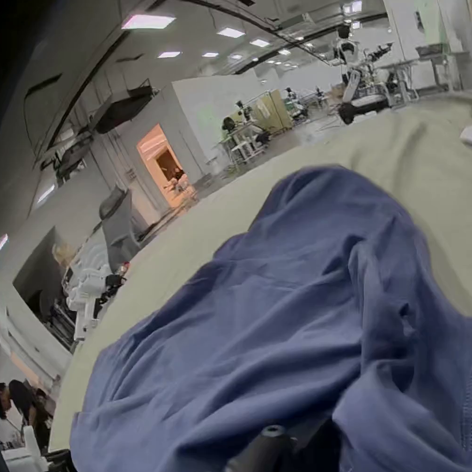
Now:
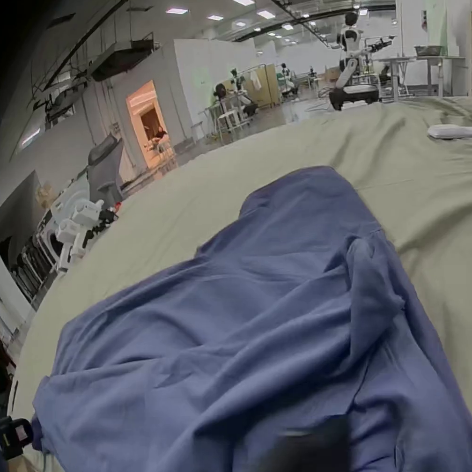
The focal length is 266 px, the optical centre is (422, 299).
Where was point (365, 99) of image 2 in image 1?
[375, 109]
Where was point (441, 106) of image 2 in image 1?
[466, 102]
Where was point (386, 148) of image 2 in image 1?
[407, 169]
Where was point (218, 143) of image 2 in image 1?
[235, 175]
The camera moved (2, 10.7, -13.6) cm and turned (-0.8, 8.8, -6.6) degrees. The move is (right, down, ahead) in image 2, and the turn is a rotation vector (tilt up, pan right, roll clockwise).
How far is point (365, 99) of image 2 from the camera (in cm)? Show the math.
Match in image 1: (375, 109)
Lens distortion: too large to triangulate
Depth by eye ≈ 296.7 cm
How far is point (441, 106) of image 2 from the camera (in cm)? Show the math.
Match in image 1: (466, 102)
Lens distortion: too large to triangulate
Depth by eye ≈ 67.0 cm
